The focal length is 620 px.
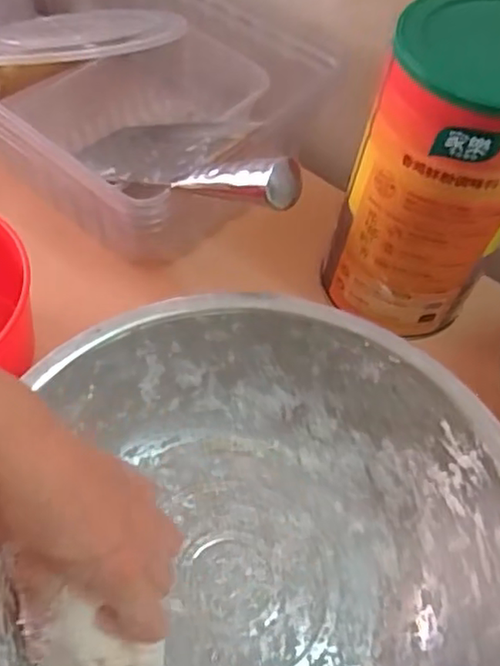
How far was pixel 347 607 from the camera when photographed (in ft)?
1.39

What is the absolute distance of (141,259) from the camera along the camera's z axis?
1.910 feet

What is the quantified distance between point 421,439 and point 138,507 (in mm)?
219

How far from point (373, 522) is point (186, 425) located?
0.512ft

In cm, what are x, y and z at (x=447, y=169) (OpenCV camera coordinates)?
(12.1, -10.0, 42.7)

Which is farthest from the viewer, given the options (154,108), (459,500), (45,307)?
(154,108)

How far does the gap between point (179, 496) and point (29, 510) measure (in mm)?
208

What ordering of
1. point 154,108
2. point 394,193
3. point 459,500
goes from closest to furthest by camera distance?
1. point 459,500
2. point 394,193
3. point 154,108

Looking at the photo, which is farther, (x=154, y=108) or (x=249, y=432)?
(x=154, y=108)

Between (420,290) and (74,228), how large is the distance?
0.31 meters

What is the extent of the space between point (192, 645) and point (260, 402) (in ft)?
0.61

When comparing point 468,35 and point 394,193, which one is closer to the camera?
point 468,35

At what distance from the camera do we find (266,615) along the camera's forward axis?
1.359 ft

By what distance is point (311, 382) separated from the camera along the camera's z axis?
0.47 metres

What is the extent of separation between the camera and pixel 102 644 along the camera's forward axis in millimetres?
294

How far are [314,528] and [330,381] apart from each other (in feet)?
0.36

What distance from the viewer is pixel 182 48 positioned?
26.40 inches

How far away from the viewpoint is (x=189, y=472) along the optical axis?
18.53 inches

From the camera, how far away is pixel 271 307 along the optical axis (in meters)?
0.44

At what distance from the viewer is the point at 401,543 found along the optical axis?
44.3 centimetres

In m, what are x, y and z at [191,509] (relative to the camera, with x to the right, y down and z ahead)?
(-0.045, 0.134, 0.453)

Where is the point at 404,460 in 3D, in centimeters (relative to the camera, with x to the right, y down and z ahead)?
(10.6, 9.2, 44.9)
